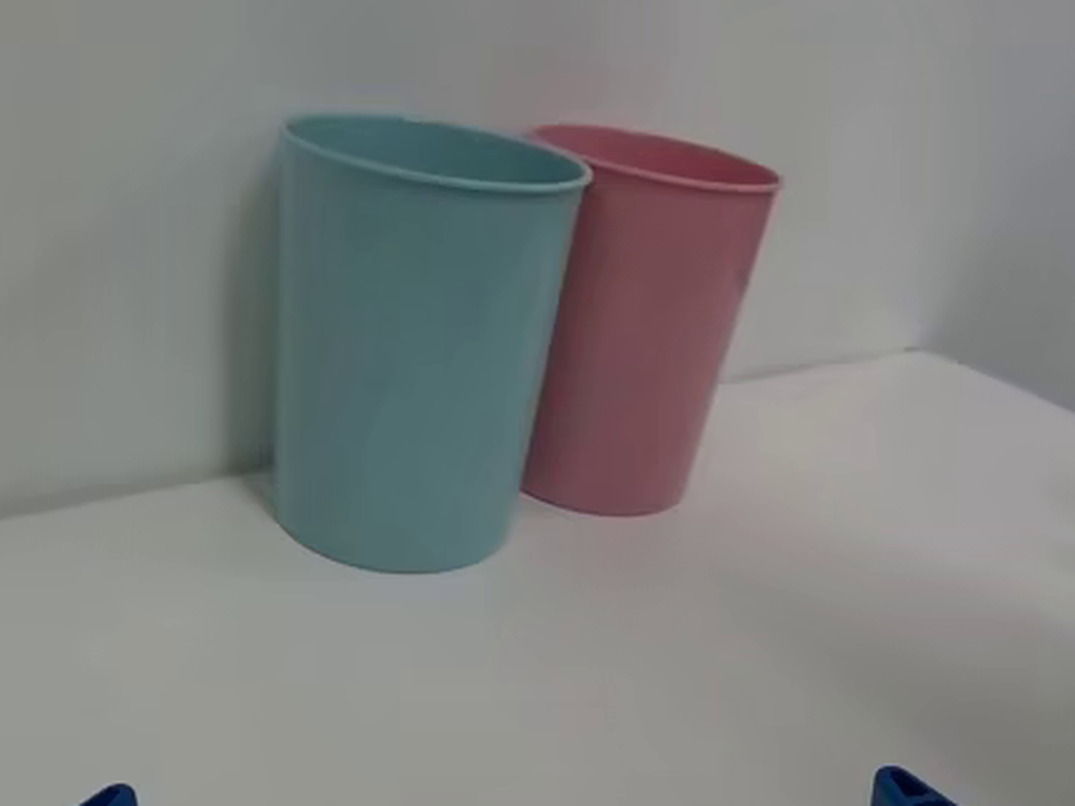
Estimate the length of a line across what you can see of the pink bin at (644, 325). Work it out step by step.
Physical size ≈ 27.0 cm
Edges: (647, 516), (655, 134)
Size in the image = √((655 - 647)² + (516 - 134)²) = 382 px
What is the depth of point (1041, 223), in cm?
114.7
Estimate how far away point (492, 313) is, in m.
0.50
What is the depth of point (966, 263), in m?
1.09
